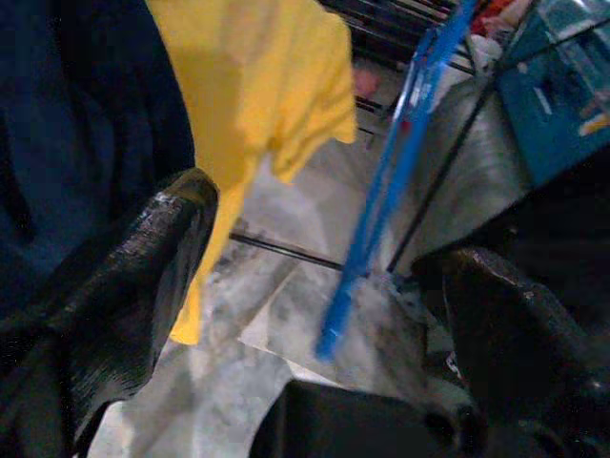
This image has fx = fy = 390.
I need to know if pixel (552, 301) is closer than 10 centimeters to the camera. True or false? true
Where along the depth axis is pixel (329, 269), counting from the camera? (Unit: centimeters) Approximately 100.8 centimeters.
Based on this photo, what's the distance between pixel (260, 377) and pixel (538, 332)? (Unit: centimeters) 81.9 centimeters or so.
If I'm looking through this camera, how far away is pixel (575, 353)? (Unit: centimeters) The camera is 6.1 centimeters from pixel (575, 353).
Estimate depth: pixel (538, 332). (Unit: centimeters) About 6.7 centimeters.
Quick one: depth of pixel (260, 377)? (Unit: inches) About 32.0 inches from the camera.
